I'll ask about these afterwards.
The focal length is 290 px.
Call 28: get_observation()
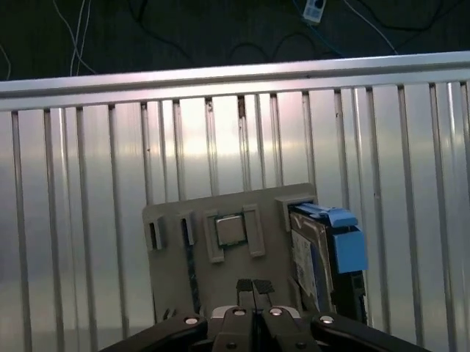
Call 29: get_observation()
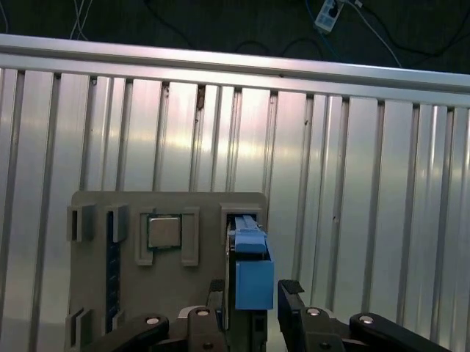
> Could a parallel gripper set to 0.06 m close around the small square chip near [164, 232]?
yes
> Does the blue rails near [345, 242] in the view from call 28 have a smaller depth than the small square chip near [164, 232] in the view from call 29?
yes
